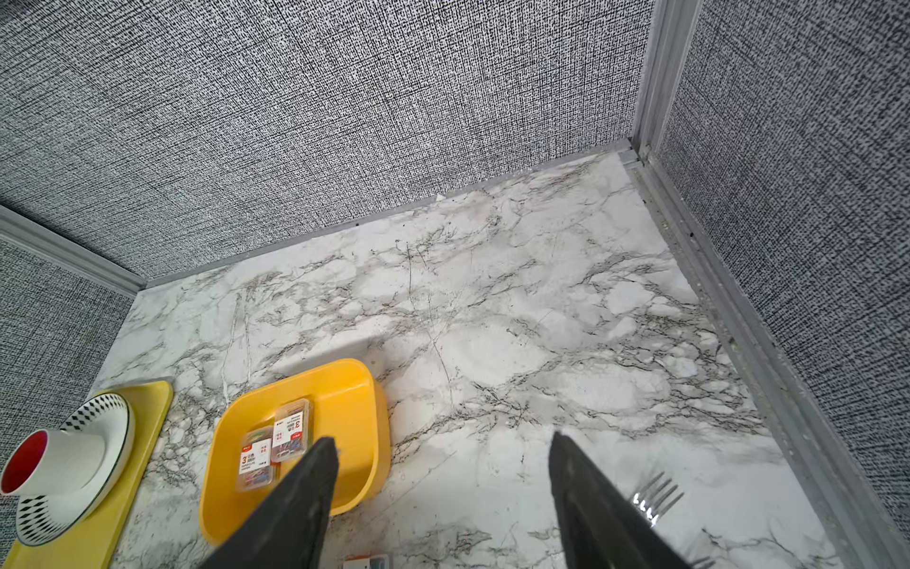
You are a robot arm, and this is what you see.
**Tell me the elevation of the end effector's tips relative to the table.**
The drop is 33.1 cm.

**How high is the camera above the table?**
The camera is at 43.4 cm.

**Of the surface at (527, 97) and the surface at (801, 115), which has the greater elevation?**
It's the surface at (801, 115).

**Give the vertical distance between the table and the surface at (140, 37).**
It's 36.2 cm up.

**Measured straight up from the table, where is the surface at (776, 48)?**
Its height is 19.9 cm.

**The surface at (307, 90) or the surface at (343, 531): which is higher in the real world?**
The surface at (307, 90) is higher.

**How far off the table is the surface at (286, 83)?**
It's 25.4 cm up.

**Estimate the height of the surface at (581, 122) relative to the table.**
It's 4.2 cm up.

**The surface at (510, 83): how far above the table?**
It's 14.5 cm up.

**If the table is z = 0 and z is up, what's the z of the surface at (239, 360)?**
Its height is 0.0 cm.

